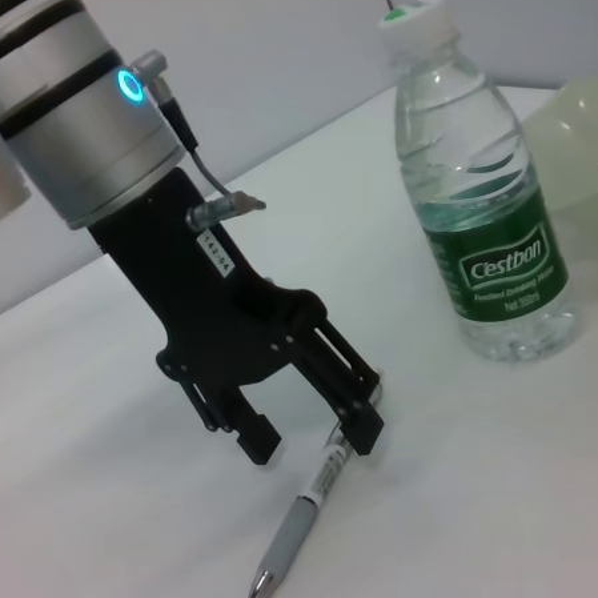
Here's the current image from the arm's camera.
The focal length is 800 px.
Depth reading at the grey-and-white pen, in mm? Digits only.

359

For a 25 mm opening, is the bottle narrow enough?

No

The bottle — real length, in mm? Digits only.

176

